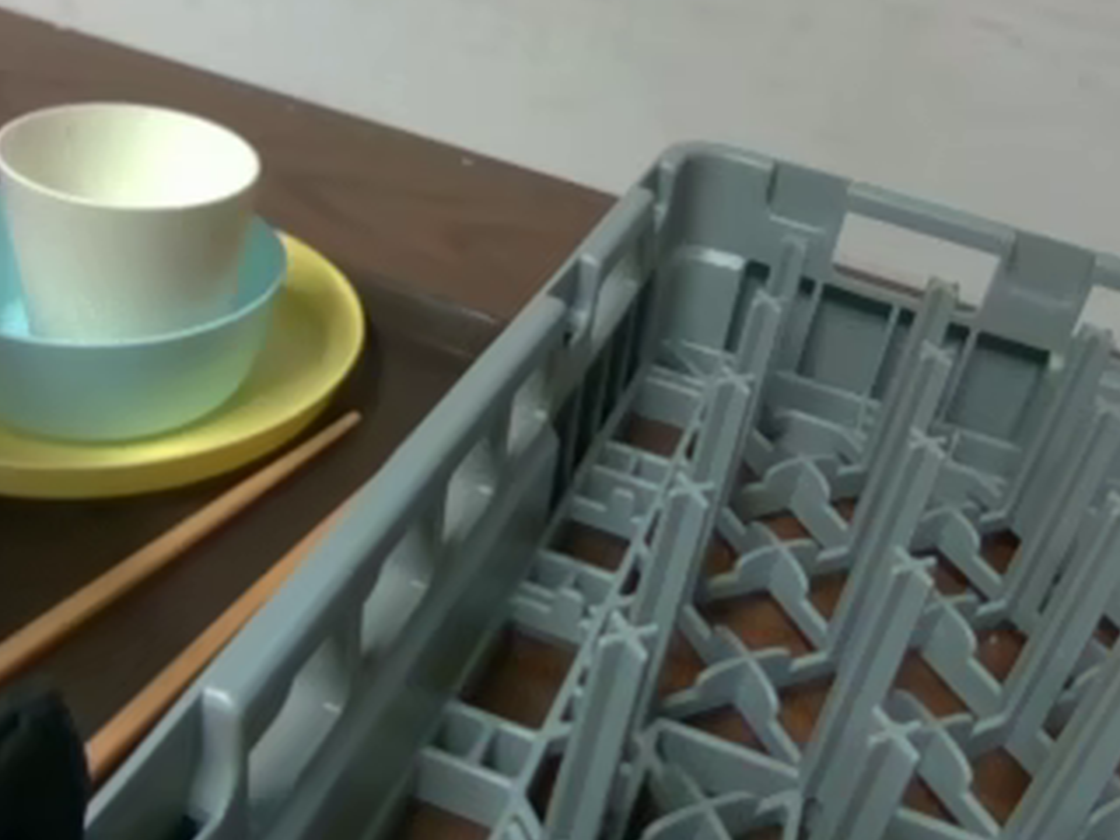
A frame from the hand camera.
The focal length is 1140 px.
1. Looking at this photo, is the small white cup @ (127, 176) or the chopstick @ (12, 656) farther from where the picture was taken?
The small white cup
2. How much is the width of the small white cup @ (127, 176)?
About 2.7 in
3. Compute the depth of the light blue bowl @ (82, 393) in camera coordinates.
About 13.6 in
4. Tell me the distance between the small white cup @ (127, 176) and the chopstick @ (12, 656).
About 6.2 in
